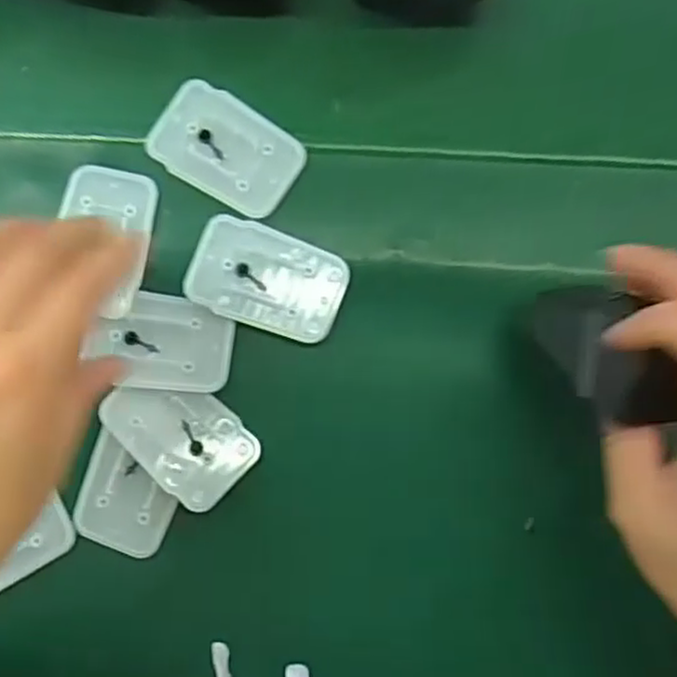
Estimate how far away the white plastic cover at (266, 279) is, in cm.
32.9
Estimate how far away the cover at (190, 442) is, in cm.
33.2
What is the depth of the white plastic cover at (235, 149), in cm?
33.4
